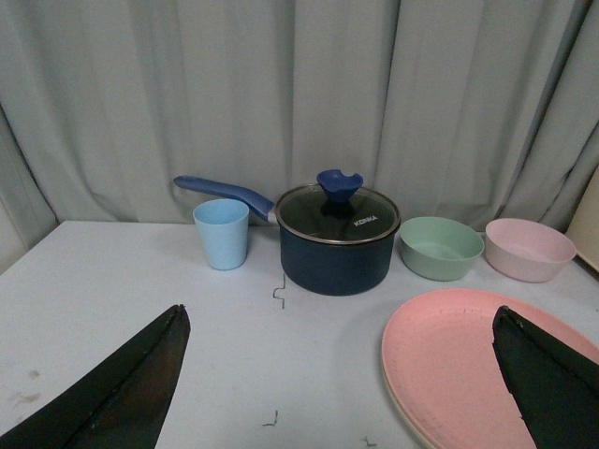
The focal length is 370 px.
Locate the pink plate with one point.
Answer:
(459, 365)

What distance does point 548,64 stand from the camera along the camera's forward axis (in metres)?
0.476

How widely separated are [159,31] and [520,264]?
0.576m

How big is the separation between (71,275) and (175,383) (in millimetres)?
529

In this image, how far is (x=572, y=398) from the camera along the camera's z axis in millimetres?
74

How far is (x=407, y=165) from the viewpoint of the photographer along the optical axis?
562 millimetres

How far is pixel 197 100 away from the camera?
1.679 feet

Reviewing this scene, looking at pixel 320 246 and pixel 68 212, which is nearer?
pixel 320 246

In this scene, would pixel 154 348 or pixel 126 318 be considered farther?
pixel 126 318

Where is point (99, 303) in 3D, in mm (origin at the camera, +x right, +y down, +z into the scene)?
(-261, 96, 485)

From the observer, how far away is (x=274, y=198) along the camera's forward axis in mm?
601

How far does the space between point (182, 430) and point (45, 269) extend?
14.07 inches

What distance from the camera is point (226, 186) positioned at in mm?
572

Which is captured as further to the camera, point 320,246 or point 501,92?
point 501,92

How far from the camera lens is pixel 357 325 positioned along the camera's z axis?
1.491ft

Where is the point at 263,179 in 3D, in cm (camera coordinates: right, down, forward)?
(-5.5, -7.9, 58.2)

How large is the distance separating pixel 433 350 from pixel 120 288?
41.0 cm

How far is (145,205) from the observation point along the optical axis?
62.9 centimetres
